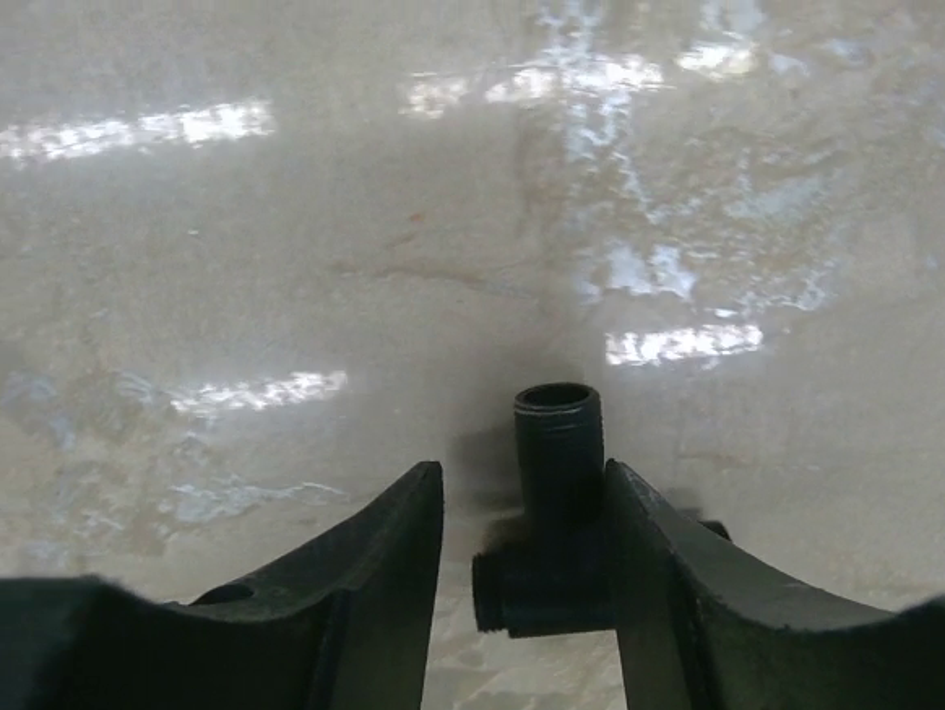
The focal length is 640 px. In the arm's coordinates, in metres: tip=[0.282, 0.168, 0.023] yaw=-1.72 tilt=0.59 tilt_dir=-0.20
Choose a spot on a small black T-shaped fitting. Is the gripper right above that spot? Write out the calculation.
Small black T-shaped fitting: pixel (541, 585)
Where the gripper would land: (521, 476)
Error right in the picture ≈ 0.005 m
Error up in the picture ≈ -0.027 m
Picture right, in the arm's axes = (cos(yaw), sin(yaw)) = (cos(-1.72), sin(-1.72)) = (-0.149, -0.989)
Picture up, in the arm's axes = (-sin(yaw), cos(yaw)) = (0.989, -0.149)
Move = error right × picture right + error up × picture up = 0.005 × (-0.149, -0.989) + (-0.027) × (0.989, -0.149) = (-0.027, -0.001) m
New position = tip + move = (0.282, 0.168) + (-0.027, -0.001) = (0.255, 0.167) m
Length of the move = √((-0.027)² + (-0.001)²) = 0.027 m
Lined up (within 0.02 m)? 0.027 ≥ 0.02, so no
